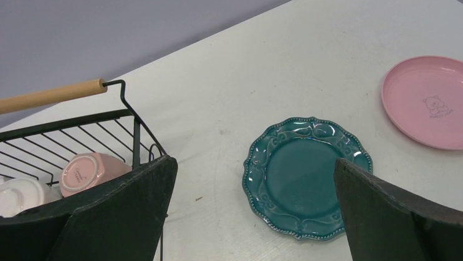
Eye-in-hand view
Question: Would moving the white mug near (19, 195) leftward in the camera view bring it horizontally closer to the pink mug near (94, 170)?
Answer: no

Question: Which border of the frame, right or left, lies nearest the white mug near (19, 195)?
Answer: left

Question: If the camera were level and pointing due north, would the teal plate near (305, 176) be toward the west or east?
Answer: east

